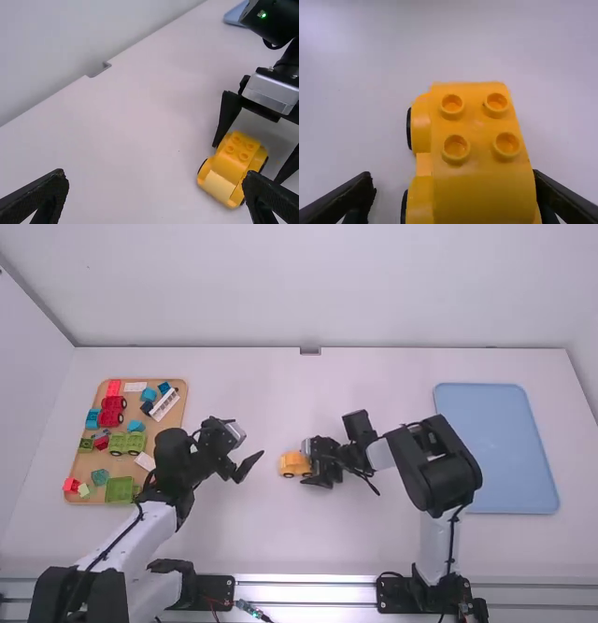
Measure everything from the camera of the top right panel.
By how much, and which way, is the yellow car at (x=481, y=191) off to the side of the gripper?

Right by 1.1cm

